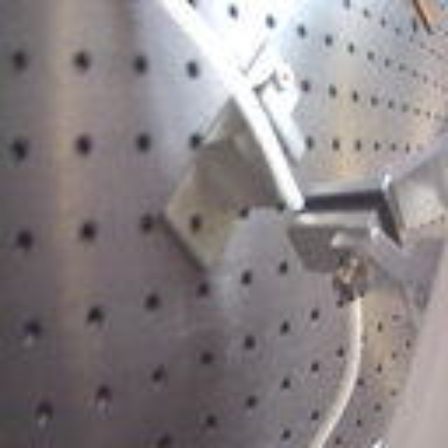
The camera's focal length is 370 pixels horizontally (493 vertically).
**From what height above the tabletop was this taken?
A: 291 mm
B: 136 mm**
B

